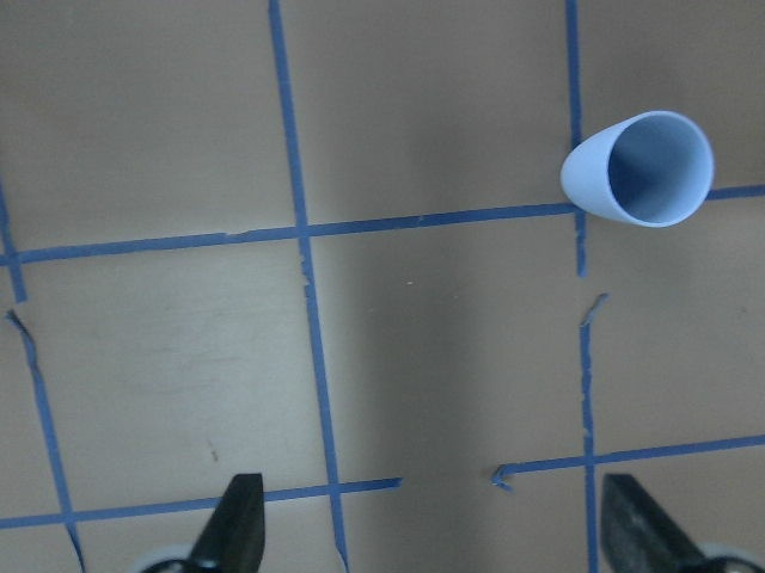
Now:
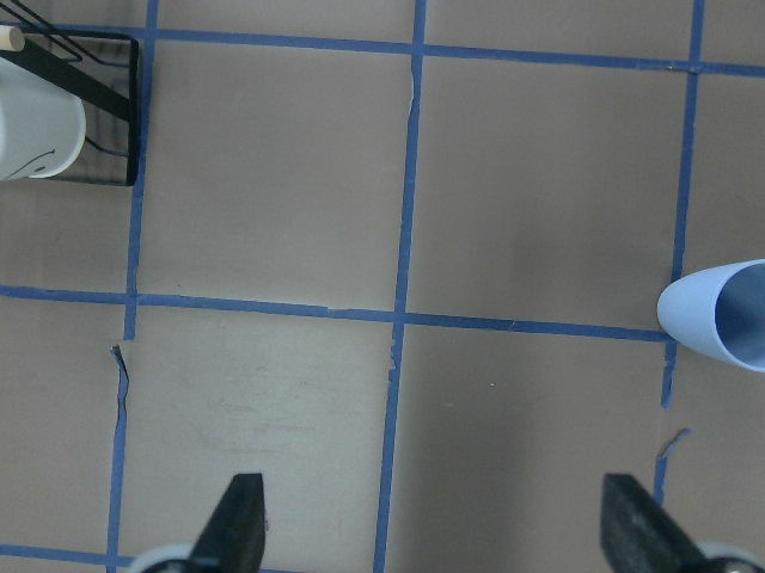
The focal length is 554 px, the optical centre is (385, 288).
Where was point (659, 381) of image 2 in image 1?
[571, 251]
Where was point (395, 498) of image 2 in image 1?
[332, 408]
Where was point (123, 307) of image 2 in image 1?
[6, 269]
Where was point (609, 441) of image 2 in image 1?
[529, 317]
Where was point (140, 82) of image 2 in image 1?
out of view
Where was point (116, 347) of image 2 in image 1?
[11, 312]
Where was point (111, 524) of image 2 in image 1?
[57, 484]
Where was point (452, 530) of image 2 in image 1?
[392, 426]
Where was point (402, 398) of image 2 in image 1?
[321, 312]
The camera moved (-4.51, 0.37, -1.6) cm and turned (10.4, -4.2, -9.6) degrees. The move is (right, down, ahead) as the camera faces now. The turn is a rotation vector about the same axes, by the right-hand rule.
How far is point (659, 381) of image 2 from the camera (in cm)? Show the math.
In image 1: (571, 251)
Lens distortion: small
With the camera's turn undone = (571, 251) rotated by (-10.4, 4.2, 9.6) degrees = (615, 388)
Parallax in x = 615 − 659 = -44 px
Pixels from centre = 615 − 385 = 230 px
Depth = (focal length × move right − pixels from centre × move ahead) / parallax = (554 × (-4.51) − 230 × (-1.6)) / (-44) = (-2498.54 − (-368)) / (-44) = -2130.54 / (-44) = 48.4 cm
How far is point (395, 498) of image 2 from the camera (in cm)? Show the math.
In image 1: (332, 408)
Lens distortion: small
With the camera's turn undone = (332, 408) rotated by (-10.4, 4.2, 9.6) degrees = (342, 509)
Parallax in x = 342 − 395 = -53 px
Pixels from centre = 342 − 385 = -43 px
Depth = (focal length × move right − pixels from centre × move ahead) / parallax = (554 × (-4.51) − (-43) × (-1.6)) / (-53) = (-2498.54 − 68.8) / (-53) = -2567.34 / (-53) = 48.4 cm
